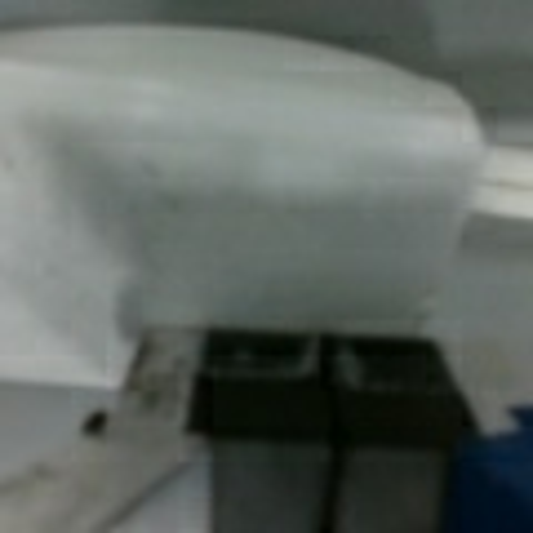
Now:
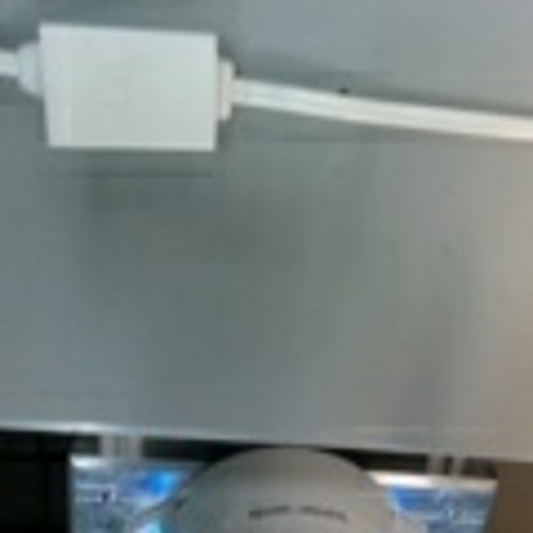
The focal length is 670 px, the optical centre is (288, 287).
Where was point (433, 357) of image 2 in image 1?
out of view
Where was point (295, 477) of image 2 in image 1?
out of view
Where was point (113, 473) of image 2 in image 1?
out of view
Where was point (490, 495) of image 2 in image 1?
out of view
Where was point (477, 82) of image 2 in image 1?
out of view
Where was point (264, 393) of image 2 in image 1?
out of view
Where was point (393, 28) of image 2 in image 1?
out of view
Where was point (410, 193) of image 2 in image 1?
out of view
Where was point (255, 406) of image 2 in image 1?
out of view
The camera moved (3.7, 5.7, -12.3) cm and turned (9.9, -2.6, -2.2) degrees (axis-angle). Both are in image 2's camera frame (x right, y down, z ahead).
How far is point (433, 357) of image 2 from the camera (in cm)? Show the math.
Match in image 1: out of view, so can't triangulate
Depth by eye ~ 24.4 cm
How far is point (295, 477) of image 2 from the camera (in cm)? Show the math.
Match in image 1: out of view, so can't triangulate
Depth by eye ~ 36.7 cm
